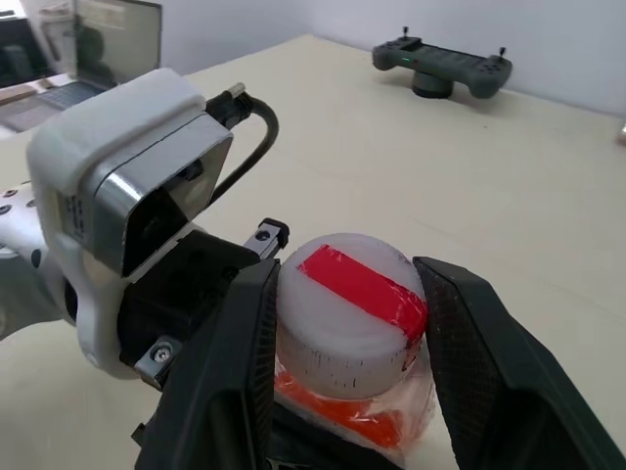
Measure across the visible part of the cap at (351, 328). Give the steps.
Physical size ~ 4.1 cm
Endpoints: (351, 234), (351, 399)
Apparent size = 399 - 234 = 165 px
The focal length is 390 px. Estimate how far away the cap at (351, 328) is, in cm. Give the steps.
Depth = focal length * physical size / apparent size = 390 * 4.1 / 165 = 9.7 cm
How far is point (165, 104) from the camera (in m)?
0.10
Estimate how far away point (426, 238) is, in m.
0.37
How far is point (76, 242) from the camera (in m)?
0.11
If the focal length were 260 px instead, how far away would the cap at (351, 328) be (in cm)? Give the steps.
Depth = focal length * physical size / apparent size = 260 * 4.1 / 165 = 6.5 cm
